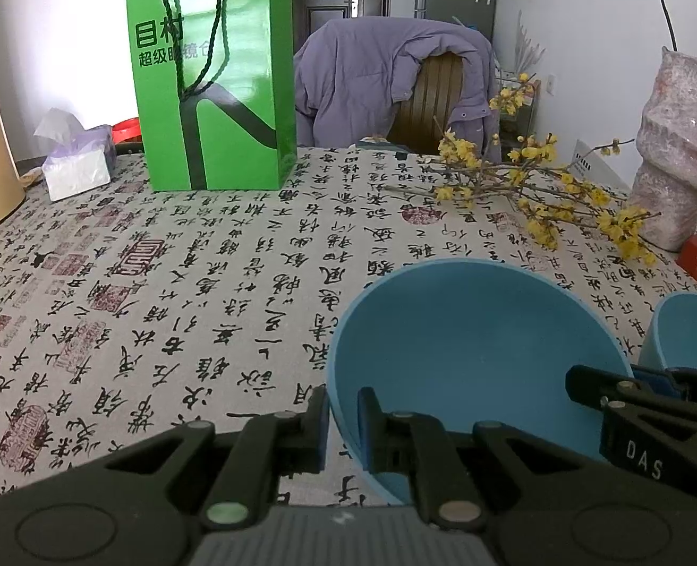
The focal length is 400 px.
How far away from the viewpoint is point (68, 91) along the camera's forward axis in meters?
2.445

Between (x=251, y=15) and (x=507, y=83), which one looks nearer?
(x=251, y=15)

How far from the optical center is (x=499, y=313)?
0.763 ft

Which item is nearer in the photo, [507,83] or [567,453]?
[567,453]

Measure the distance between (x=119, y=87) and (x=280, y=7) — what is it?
296.7cm

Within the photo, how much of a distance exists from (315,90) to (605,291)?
93.4 centimetres

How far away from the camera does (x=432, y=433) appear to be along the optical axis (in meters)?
0.090

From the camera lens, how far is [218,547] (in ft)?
0.155

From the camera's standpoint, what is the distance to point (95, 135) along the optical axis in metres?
0.502

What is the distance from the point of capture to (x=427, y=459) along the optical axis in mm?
76

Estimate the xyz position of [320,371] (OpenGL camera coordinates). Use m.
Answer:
(-0.019, -0.060, -0.266)

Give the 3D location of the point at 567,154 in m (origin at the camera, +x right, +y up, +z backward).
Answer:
(0.915, 0.549, -1.428)

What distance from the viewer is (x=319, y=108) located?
1.045m

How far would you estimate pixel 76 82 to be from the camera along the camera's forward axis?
2.405 m

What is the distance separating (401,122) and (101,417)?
1.036m

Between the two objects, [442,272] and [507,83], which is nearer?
[442,272]

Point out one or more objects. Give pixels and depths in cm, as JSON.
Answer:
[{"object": "green paper bag", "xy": [214, 79], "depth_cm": 38.8}]

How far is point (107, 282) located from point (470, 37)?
1.052 m
